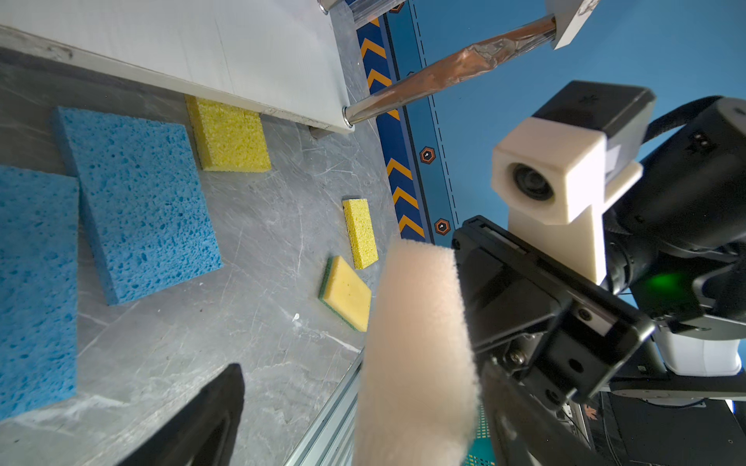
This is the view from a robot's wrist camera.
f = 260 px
**Question:** Figure out the distance from the fingertips to the blue sponge near 146,220. Use inches.
**Answer:** 7.5

